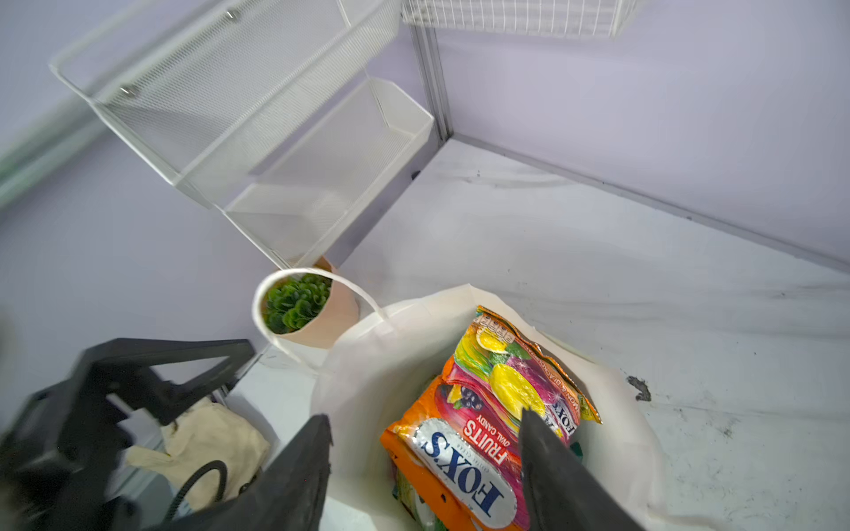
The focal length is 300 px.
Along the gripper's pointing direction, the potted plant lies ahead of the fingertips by 0.317 m.
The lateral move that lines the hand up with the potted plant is 0.177 m to the left.
